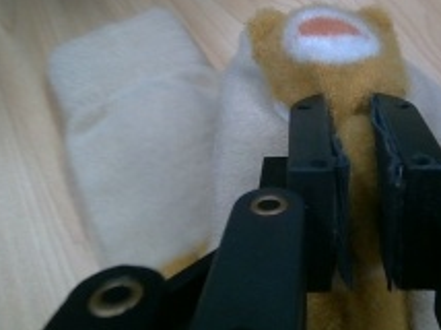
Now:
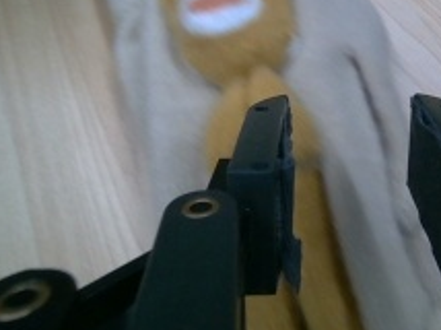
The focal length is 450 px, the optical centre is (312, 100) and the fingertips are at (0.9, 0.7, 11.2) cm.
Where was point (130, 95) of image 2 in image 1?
[80, 176]
